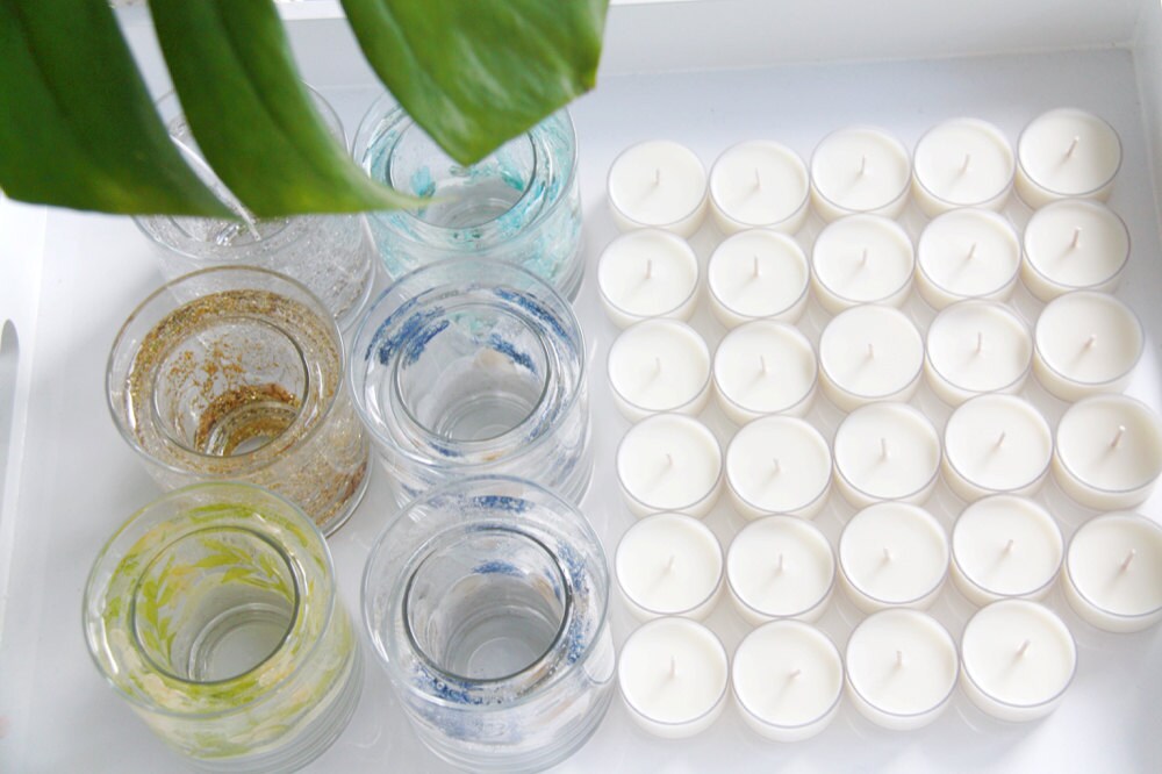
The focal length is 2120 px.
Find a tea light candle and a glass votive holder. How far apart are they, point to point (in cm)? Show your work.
Tea light candle: at (673, 676), depth ≈ 72.3 cm
Glass votive holder: at (493, 623), depth ≈ 73.6 cm
Offset across the image ≈ 6.4 cm
Depth offset = 73.6 − 72.3 = 1.3 cm
Straight-line distance = √(offset across the image² + depth offset²) = √(6.4² + 1.3²) = 6.5 cm
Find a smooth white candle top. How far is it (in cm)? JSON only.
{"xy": [902, 661], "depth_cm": 71.7}
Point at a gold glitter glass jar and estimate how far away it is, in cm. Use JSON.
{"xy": [241, 391], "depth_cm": 75.4}
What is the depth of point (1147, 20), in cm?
78.0
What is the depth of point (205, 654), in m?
0.73
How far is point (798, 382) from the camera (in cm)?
76.0
